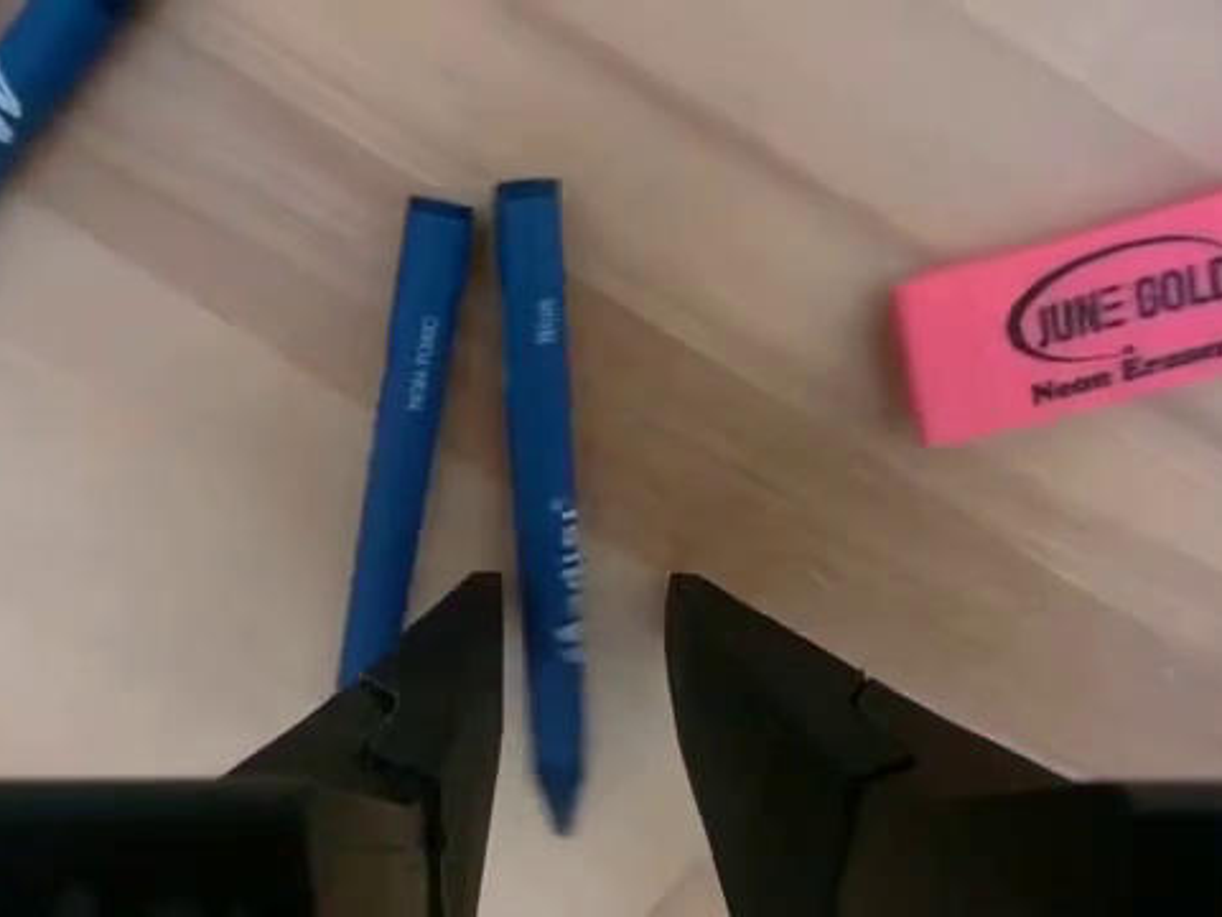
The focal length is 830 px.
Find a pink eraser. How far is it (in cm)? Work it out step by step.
Location: (1067, 327)
Opposite edges: (1108, 225), (1154, 392)
Span in the image = sqrt((1154 - 1108)**2 + (392 - 225)**2) = 173 px
Physical span ~ 2.0 cm
Distance from the camera = focal length * physical span / span in the image = 830 * 2.0 / 173 = 9.6 cm
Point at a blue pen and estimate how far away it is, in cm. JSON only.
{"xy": [44, 54], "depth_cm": 9.6}
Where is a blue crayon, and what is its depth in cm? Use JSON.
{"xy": [434, 263], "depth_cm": 9.6}
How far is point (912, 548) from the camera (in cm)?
10.5
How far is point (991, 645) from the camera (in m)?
0.107
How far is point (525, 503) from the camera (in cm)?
10.2
